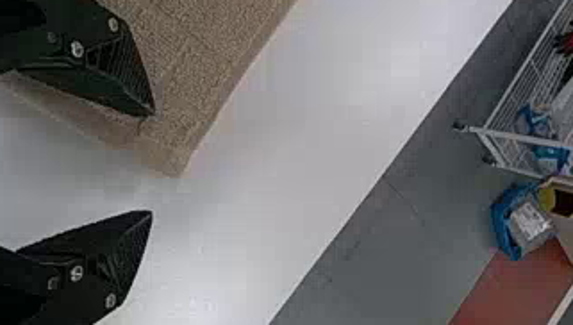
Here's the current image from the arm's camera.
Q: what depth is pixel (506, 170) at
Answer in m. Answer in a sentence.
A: In camera coordinates, pixel (506, 170) has a depth of 1.71 m.
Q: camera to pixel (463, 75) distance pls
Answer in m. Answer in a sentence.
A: The camera sees pixel (463, 75) at a depth of 1.45 m.
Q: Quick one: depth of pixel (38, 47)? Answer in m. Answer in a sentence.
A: The camera is separated from pixel (38, 47) by 0.12 m.
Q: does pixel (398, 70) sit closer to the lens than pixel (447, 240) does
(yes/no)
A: Yes.
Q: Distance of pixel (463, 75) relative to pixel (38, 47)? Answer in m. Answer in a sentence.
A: A string stretched from pixel (38, 47) to pixel (463, 75) would measure 1.54 m.
